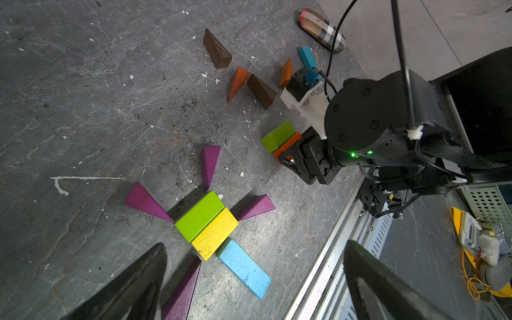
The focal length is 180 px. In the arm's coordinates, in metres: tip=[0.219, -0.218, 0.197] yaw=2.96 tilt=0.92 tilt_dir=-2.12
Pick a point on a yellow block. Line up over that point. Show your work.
Yellow block: at (208, 240)
Where the gripper would land: (203, 238)
Gap right in the image: about 0.007 m
Gap up in the image: about -0.003 m
Image right, in the arm's axes = (cos(yaw), sin(yaw)) = (cos(2.96), sin(2.96)) = (-0.984, 0.181)
Image up, in the arm's axes = (-sin(yaw), cos(yaw)) = (-0.181, -0.984)
Move = gap right * image right + gap up * image up = 0.007 * (-0.984, 0.181) + (-0.003) * (-0.181, -0.984) = (-0.006, 0.004) m
Goal = tip + move = (0.219, -0.218) + (-0.006, 0.004) = (0.213, -0.214) m
Distance to move = sqrt((-0.006)^2 + 0.004^2) = 0.007 m
Lined up to begin with (within 0.02 m)? 0.007 < 0.02, so yes
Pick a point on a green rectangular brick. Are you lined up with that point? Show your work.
Green rectangular brick: at (207, 208)
Where the gripper would land: (203, 238)
Gap right in the image: about 0.001 m
Gap up in the image: about 0.035 m
Image right, in the arm's axes = (cos(yaw), sin(yaw)) = (cos(2.96), sin(2.96)) = (-0.984, 0.181)
Image up, in the arm's axes = (-sin(yaw), cos(yaw)) = (-0.181, -0.984)
Move = gap right * image right + gap up * image up = 0.001 * (-0.984, 0.181) + 0.035 * (-0.181, -0.984) = (-0.007, -0.034) m
Goal = tip + move = (0.219, -0.218) + (-0.007, -0.034) = (0.212, -0.252) m
Distance to move = sqrt((-0.007)^2 + (-0.034)^2) = 0.035 m
Lined up (within 0.02 m)? 0.035 >= 0.02, so no
